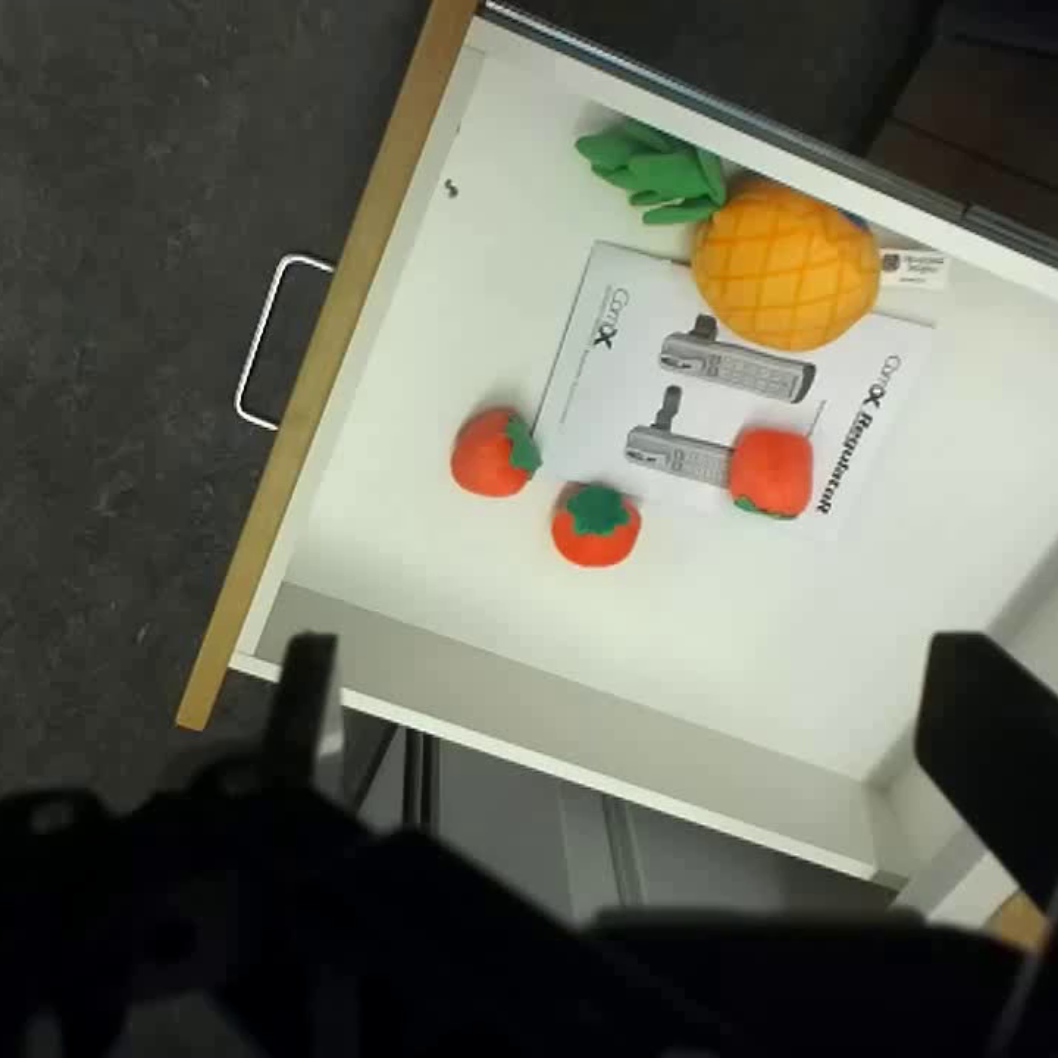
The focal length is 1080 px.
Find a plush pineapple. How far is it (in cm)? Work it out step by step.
Position in the image: (783, 262)
Opposite edges: (699, 231), (868, 309)
Span in pixels = sqrt((868 - 699)^2 + (309 - 231)^2) = 186 px
True span ≈ 9.6 cm
Depth = focal length * true span / span in pixels = 1080 * 9.6 / 186 = 55.7 cm
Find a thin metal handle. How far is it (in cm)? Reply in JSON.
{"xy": [293, 259], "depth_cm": 133.6}
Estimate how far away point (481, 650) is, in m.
0.762
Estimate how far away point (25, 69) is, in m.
1.290
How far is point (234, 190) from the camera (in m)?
1.351
